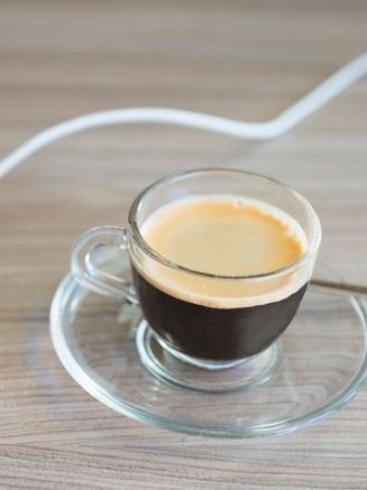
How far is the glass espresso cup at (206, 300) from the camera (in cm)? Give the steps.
Edge pixels: (135, 197), (294, 318)
Physical span ~ 10.6 cm
Span in the image = sqrt((294 - 135)**2 + (318 - 197)**2) = 200 px
Focal length ~ 940 px
Depth = focal length * physical span / span in the image = 940 * 10.6 / 200 = 49.8 cm
